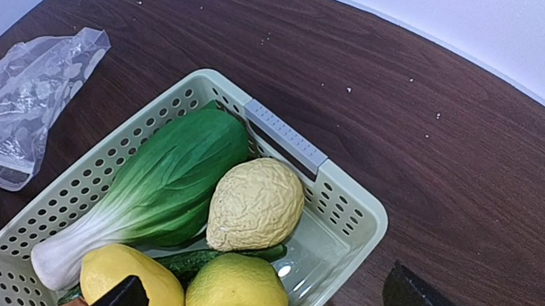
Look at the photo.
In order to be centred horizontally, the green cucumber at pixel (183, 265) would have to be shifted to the right.
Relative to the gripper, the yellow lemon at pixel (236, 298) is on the left.
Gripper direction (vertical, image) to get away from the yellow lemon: up.
